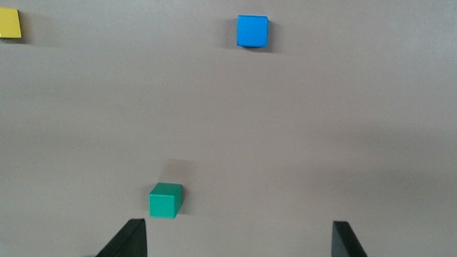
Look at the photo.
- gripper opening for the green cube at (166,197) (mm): 61
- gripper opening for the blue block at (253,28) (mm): 50
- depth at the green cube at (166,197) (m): 0.591
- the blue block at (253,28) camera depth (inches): 20.5
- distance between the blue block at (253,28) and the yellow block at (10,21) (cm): 43.3
